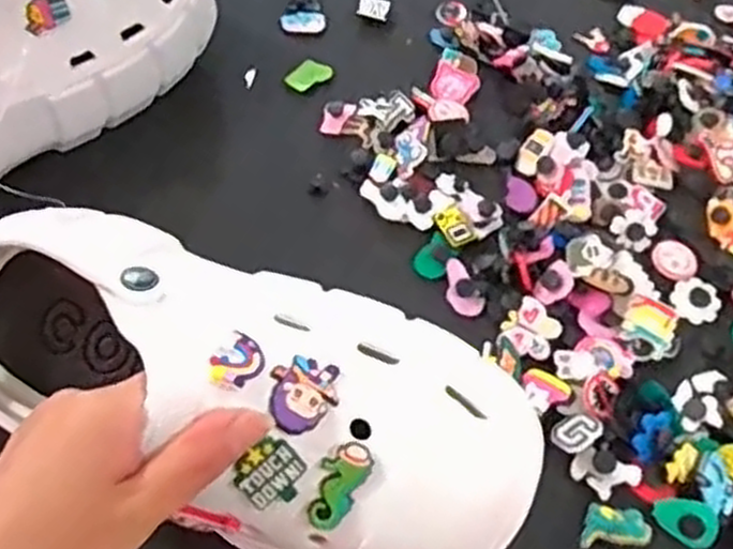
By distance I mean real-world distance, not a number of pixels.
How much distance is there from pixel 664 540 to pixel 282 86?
0.352m

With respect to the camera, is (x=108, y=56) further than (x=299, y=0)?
No

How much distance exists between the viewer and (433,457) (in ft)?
1.068

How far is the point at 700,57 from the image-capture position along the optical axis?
1.919ft

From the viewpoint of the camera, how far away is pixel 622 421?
0.449m

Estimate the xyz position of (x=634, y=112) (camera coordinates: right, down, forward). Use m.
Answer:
(0.176, -0.107, 0.557)

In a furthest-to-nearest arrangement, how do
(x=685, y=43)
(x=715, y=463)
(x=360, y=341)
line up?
(x=685, y=43) > (x=715, y=463) > (x=360, y=341)

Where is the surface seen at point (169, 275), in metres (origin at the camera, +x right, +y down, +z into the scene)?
(-0.086, 0.000, 0.364)

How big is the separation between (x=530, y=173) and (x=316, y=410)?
0.279 meters

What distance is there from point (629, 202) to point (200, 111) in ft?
0.922

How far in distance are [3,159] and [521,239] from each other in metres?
0.304

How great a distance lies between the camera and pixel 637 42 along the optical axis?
62.2 cm

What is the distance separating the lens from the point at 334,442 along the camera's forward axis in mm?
320

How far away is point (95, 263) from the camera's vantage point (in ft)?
1.144

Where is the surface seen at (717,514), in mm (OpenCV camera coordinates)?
(170, 115, 433)

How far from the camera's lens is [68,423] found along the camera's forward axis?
0.286 m

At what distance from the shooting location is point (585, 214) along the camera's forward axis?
1.731 ft

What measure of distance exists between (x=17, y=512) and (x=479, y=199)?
1.083 feet

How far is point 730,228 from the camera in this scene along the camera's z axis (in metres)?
0.528

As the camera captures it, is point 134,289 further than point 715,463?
No

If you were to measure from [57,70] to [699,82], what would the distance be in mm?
415

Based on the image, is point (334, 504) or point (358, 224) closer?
point (334, 504)

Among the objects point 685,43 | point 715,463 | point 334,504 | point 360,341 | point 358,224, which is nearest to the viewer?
point 334,504
